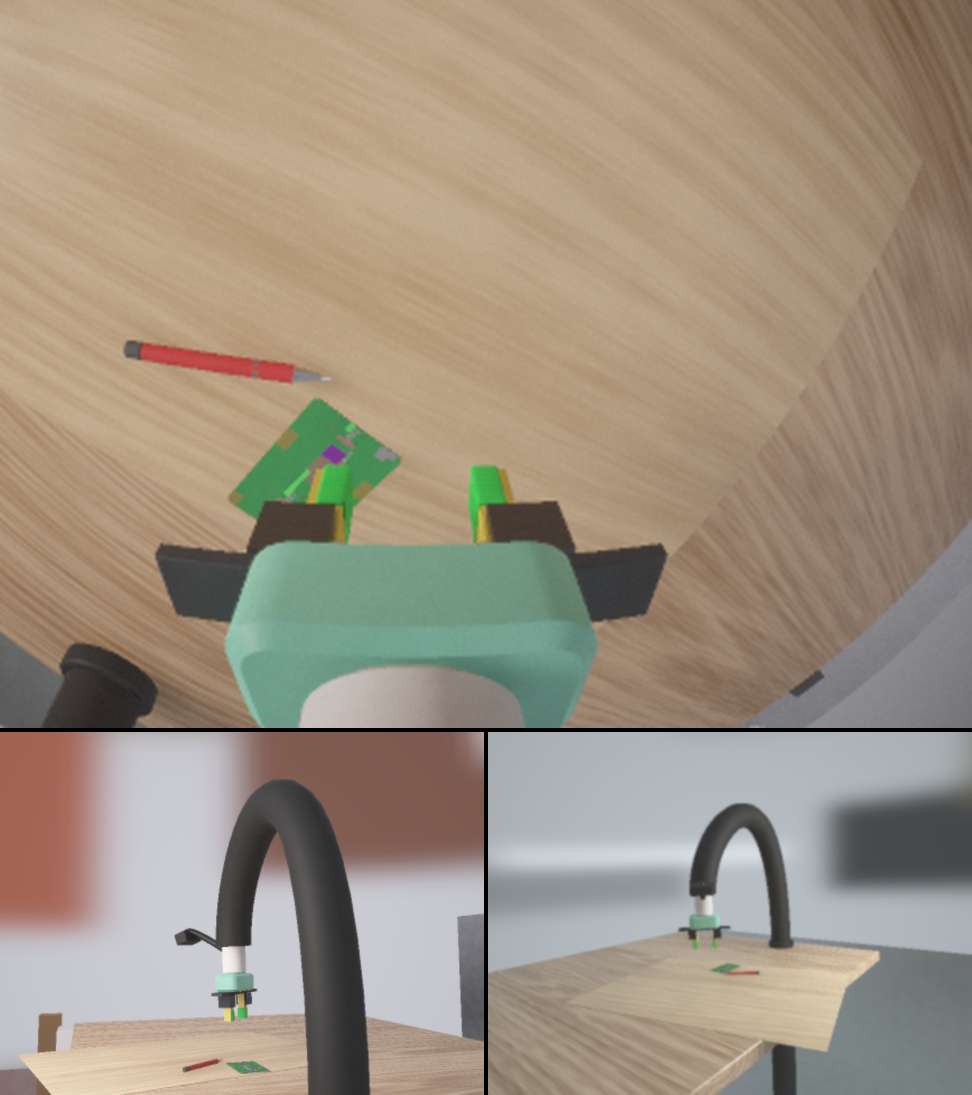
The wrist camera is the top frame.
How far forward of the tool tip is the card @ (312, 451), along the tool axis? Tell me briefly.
That'd be 0.073 m.
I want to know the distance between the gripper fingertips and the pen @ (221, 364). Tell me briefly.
I'd put it at 0.109 m.
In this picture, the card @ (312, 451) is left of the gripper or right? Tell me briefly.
I'm going with left.
